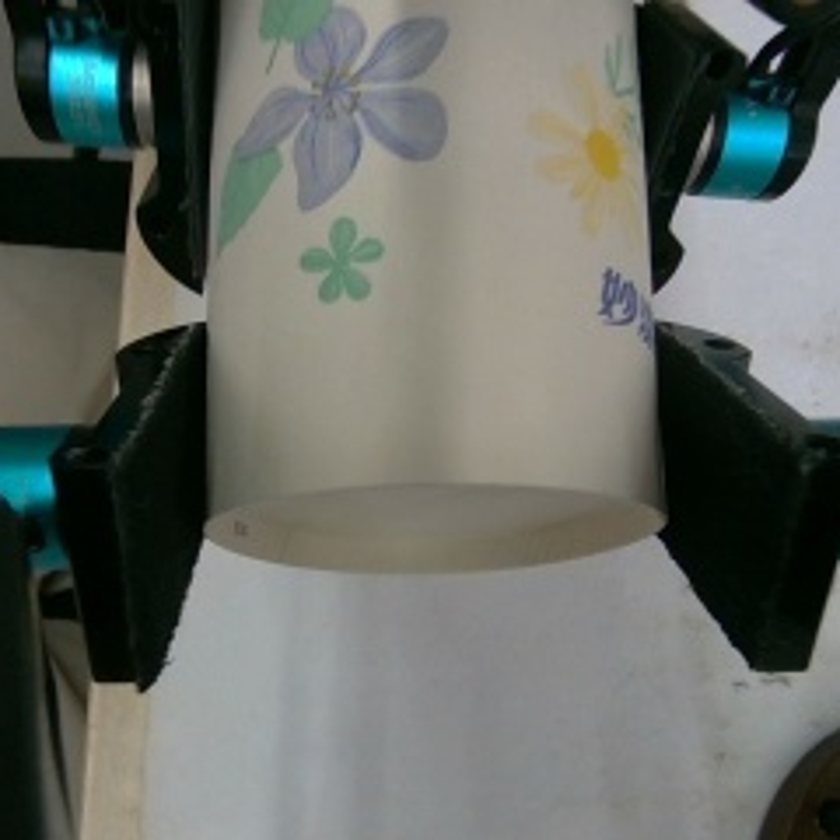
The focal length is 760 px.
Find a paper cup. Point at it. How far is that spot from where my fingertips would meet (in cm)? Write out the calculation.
Where the fingertips would meet: pixel (423, 463), depth ≈ 11.2 cm
Paper cup: pixel (432, 390), depth ≈ 6.9 cm
Ahead = object depth - fingertip depth = 6.9 - 11.2 = -4.3 cm
Right of the fingertips ≈ -0.3 cm
Down from the fingertips ≈ -0.9 cm
Straight-line distance = √(ahead² + right² + down²) = √((-4.3)² + (-0.3)² + (-0.9)²) = 4.4 cm
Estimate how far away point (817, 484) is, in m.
0.067
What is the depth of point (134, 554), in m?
0.072
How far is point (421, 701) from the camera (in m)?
0.193
